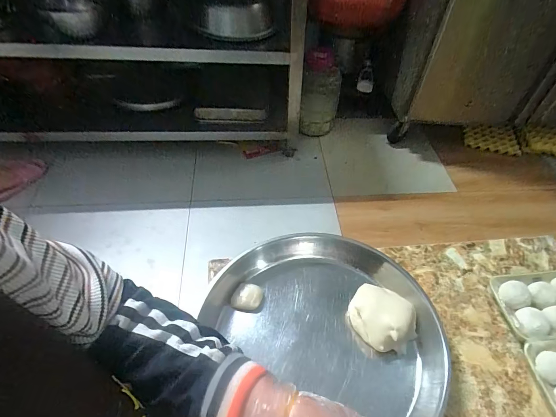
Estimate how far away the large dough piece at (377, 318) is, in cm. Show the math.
Edge pixels: (347, 317), (416, 317)
Actual size ≈ 10.7 cm
Size in the image = 416 - 347 = 69 px
Focal length ≈ 310 px
Depth = focal length × actual size / size in the image = 310 × 10.7 / 69 = 48.1 cm
